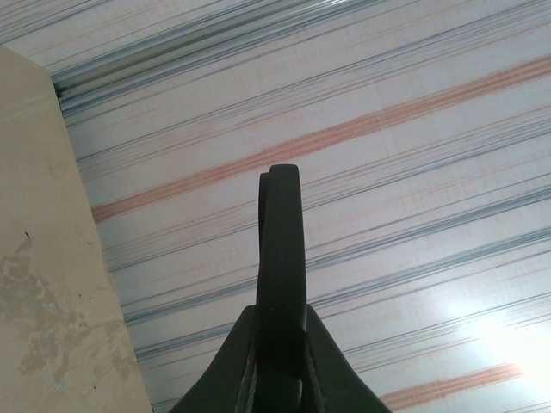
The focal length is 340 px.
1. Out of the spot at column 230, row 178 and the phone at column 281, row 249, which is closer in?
phone at column 281, row 249
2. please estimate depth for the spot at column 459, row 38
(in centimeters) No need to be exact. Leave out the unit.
63
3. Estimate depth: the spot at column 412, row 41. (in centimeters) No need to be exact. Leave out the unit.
63
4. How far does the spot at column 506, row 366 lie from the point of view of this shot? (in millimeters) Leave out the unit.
629
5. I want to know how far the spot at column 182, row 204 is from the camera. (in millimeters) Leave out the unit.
669
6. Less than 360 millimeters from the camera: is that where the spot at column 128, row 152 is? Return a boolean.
False
